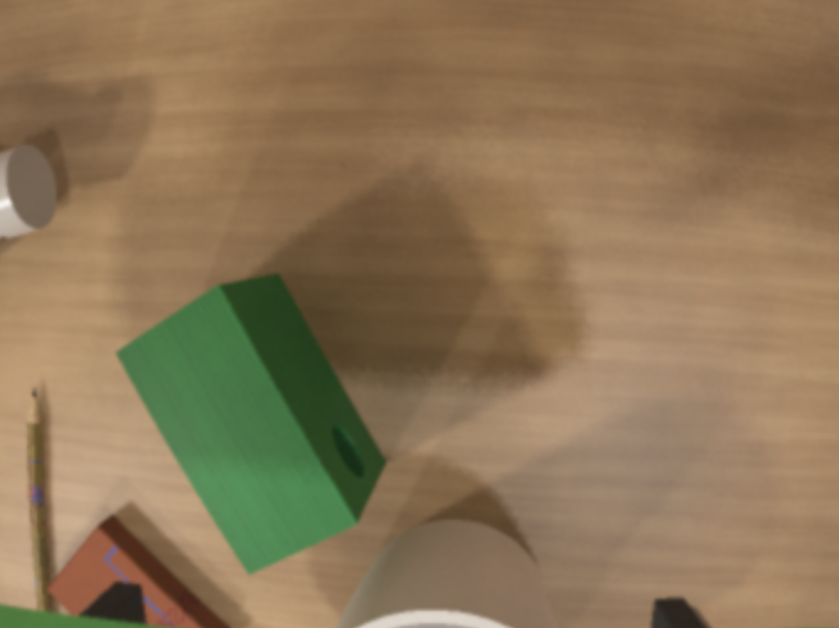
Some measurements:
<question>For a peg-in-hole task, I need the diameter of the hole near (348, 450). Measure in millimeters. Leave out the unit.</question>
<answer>18</answer>
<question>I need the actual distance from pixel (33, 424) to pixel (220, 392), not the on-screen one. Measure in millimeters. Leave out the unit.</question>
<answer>118</answer>
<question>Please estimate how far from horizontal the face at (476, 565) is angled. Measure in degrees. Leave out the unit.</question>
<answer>87</answer>
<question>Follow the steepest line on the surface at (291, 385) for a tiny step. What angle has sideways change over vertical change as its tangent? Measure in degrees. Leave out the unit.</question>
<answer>1</answer>
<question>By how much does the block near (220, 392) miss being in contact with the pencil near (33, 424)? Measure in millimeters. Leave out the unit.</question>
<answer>74</answer>
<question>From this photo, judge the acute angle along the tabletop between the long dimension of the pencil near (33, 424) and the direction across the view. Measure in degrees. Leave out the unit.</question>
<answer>82</answer>
